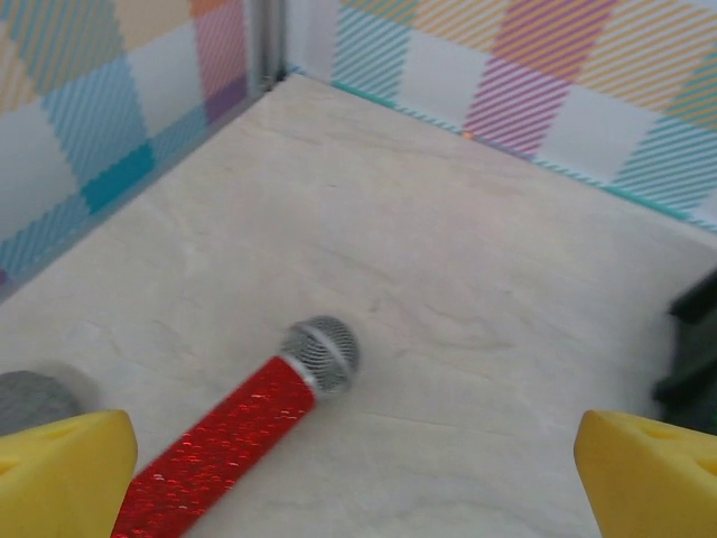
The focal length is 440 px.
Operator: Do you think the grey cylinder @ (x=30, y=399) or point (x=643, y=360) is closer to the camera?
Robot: the grey cylinder @ (x=30, y=399)
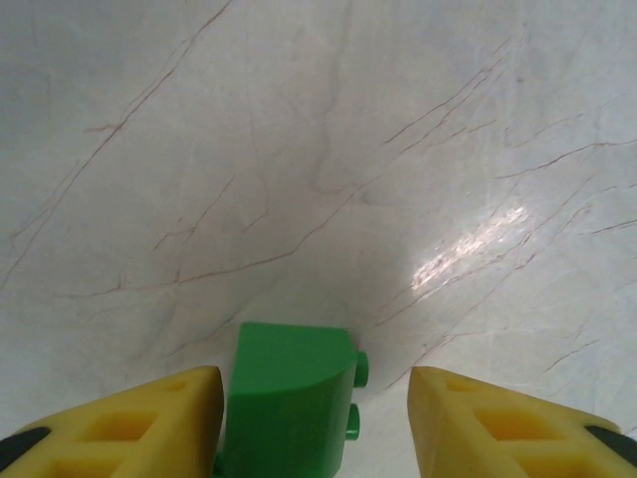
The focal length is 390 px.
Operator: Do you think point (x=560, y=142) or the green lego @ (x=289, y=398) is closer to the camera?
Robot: the green lego @ (x=289, y=398)
